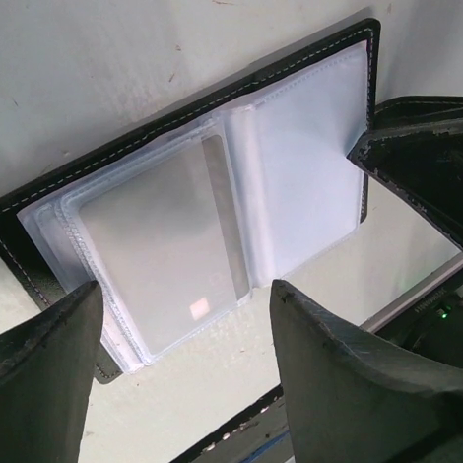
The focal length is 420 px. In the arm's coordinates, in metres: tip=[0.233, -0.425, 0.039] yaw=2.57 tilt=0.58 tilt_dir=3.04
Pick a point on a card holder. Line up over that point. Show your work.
Card holder: pixel (188, 212)
Where the gripper would land: (160, 260)
Error right in the image ≈ 0.014 m
Error up in the image ≈ 0.016 m
Image right, in the arm's axes = (cos(yaw), sin(yaw)) = (cos(2.57), sin(2.57)) = (-0.841, 0.541)
Image up, in the arm's axes = (-sin(yaw), cos(yaw)) = (-0.541, -0.841)
Move = error right × image right + error up × image up = 0.014 × (-0.841, 0.541) + 0.016 × (-0.541, -0.841) = (-0.020, -0.006) m
Target = tip + move = (0.233, -0.425) + (-0.020, -0.006) = (0.213, -0.431) m
Distance to move = √((-0.020)² + (-0.006)²) = 0.021 m
Lined up already (within 0.02 m)? 0.021 ≥ 0.02, so no
